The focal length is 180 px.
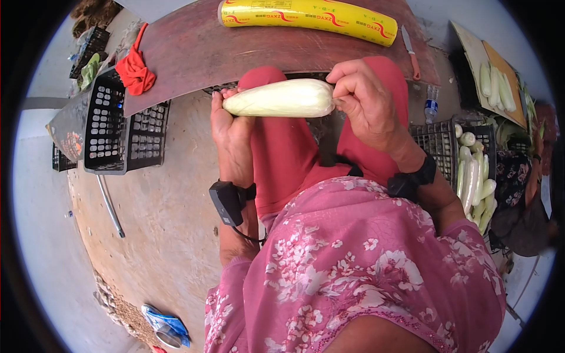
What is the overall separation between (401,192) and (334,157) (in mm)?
253

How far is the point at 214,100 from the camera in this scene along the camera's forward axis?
0.913 feet

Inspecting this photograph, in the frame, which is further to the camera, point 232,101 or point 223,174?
point 223,174

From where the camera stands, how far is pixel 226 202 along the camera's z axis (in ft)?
0.81

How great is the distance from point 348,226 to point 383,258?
0.07m

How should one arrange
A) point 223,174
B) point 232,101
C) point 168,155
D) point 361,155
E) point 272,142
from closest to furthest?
point 232,101 → point 223,174 → point 272,142 → point 361,155 → point 168,155

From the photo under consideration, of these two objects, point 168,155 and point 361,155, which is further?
point 168,155

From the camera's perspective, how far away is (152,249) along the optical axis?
2.656 feet

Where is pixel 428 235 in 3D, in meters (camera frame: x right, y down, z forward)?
(0.175, 0.067, 0.169)

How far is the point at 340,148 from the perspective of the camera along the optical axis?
0.42 meters

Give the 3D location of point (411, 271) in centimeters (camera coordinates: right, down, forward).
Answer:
(11.2, 8.2, 12.4)

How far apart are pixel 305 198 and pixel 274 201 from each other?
0.337 feet

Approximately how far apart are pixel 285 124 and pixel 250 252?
0.802ft

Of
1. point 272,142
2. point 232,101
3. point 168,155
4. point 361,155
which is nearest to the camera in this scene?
point 232,101

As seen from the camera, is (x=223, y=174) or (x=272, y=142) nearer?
(x=223, y=174)

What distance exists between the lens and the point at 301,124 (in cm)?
36.7

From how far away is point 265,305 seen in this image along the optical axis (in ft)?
0.51

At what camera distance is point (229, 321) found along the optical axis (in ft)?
0.52

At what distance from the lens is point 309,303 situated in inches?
5.56

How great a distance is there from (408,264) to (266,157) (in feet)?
0.94

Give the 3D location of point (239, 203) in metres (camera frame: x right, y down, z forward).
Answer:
(-0.074, 0.033, 0.265)

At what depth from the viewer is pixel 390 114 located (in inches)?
6.35

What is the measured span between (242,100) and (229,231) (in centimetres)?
22.4
